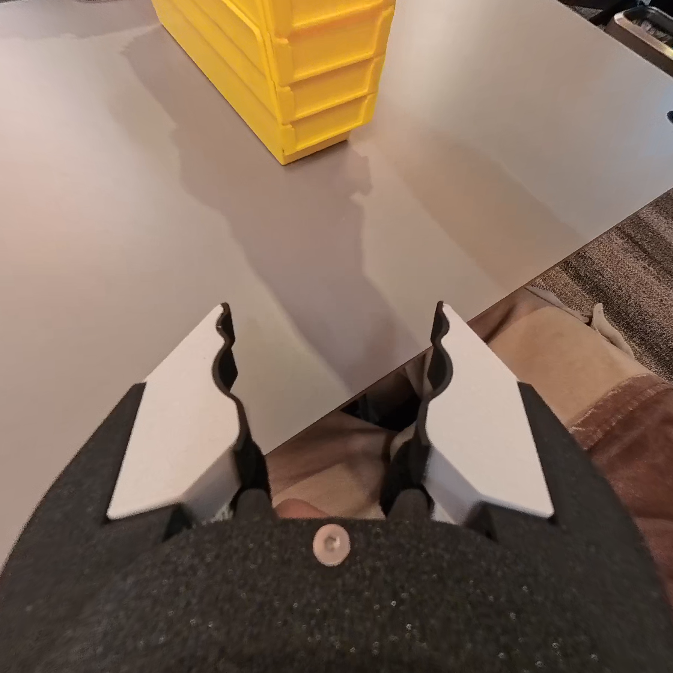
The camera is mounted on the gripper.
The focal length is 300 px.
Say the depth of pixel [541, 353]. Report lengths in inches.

11.7 inches

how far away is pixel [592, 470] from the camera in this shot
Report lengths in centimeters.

6.6 centimeters

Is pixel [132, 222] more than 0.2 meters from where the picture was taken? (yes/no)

yes

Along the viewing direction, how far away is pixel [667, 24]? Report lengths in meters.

1.024 meters

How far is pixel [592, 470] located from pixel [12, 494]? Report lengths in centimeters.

26.8 centimeters

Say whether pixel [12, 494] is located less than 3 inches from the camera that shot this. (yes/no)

no

